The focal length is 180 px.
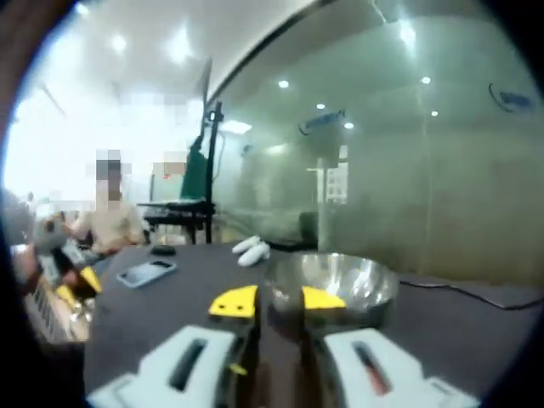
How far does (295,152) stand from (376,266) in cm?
64.5

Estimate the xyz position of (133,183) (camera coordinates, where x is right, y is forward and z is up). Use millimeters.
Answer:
(-2329, 2117, 364)

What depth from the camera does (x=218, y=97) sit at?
5.981ft

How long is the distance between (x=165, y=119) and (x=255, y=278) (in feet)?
9.387

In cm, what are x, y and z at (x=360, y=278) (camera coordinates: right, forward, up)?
(14.5, 28.0, -13.0)

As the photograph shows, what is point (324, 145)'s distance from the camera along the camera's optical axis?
66.7 cm

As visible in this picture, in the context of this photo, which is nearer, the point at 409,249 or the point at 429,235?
the point at 429,235

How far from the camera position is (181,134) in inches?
91.00

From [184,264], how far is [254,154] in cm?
81.5

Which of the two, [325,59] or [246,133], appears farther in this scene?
[246,133]

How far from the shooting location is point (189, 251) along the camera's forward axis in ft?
1.868

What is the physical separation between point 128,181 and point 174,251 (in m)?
2.619

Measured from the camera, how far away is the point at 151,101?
1.915 meters

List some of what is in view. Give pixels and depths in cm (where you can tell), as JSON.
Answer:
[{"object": "bowl", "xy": [333, 280], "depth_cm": 30.1}, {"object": "seated person", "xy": [110, 223]}, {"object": "phone", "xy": [147, 272], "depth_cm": 32.9}]

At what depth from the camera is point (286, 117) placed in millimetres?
840

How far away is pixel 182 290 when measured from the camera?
30.6cm

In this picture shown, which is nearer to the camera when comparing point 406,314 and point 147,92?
point 406,314

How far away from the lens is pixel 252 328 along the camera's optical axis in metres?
0.061
